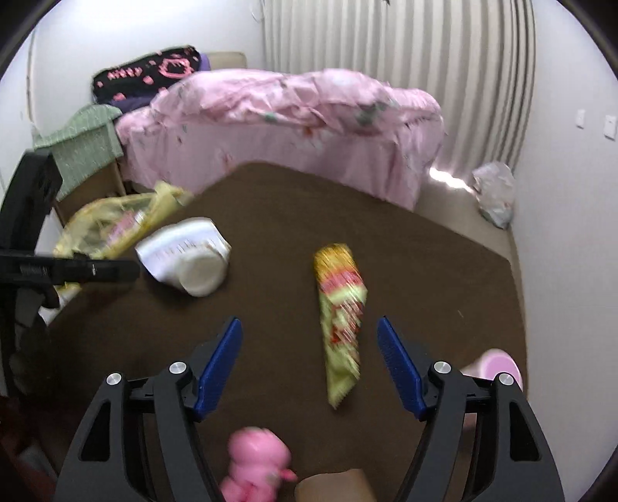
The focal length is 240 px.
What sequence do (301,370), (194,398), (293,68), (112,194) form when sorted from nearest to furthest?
(194,398) < (301,370) < (112,194) < (293,68)

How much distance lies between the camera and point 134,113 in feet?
3.380

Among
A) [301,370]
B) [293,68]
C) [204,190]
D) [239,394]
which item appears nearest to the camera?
[239,394]

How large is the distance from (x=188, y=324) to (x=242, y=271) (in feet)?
0.270

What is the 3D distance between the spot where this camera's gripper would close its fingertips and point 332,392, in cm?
7.0

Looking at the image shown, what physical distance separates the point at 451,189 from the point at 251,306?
6.574ft

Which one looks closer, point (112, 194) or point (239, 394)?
point (239, 394)

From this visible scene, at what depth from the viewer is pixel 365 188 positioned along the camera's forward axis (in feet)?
1.544

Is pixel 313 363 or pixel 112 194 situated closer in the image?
pixel 313 363

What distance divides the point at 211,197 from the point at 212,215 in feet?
0.169

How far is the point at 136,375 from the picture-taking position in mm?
149

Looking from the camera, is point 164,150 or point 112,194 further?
point 112,194

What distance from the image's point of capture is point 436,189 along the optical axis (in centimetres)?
162.6

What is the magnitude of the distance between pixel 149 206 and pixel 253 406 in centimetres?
29.5

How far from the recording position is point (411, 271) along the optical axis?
0.915 feet

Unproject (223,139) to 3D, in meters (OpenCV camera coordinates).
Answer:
(-0.259, -0.359, 0.619)

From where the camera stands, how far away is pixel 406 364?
78 mm

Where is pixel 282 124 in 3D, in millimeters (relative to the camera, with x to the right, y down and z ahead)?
(-63, -314, 488)

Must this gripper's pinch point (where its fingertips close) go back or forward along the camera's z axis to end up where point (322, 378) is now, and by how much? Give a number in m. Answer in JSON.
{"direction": "forward", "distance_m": 0.049}

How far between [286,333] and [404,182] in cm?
44.6

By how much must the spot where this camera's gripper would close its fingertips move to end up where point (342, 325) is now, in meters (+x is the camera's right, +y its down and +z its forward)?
(0.024, 0.012, 0.042)

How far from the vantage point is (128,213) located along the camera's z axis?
1.240 ft

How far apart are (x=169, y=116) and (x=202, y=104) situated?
391 mm

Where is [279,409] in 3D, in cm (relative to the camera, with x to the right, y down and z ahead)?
(-2.3, 11.4, 15.5)

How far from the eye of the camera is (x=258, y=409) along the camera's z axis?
0.153 m

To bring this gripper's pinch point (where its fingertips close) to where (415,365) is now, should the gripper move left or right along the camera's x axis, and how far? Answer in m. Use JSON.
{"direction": "right", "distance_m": 0.038}

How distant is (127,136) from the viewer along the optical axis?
1041 mm
